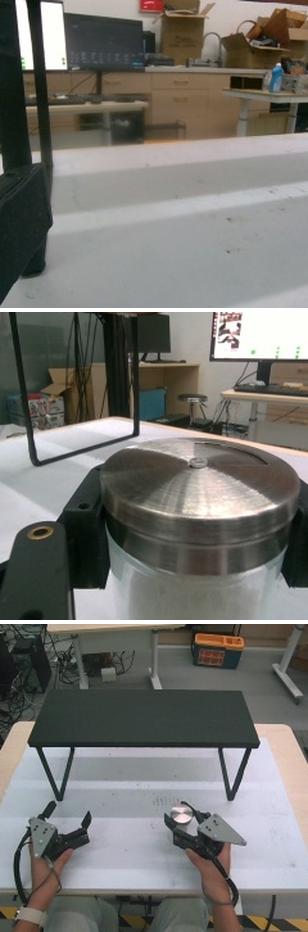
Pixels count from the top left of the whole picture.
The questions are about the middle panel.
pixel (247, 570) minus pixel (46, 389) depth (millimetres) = -4111
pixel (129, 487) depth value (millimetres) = 76
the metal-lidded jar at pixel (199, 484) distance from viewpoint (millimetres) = 77
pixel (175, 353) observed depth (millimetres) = 3793
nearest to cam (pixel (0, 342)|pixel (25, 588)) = pixel (25, 588)
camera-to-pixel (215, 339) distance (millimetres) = 1780
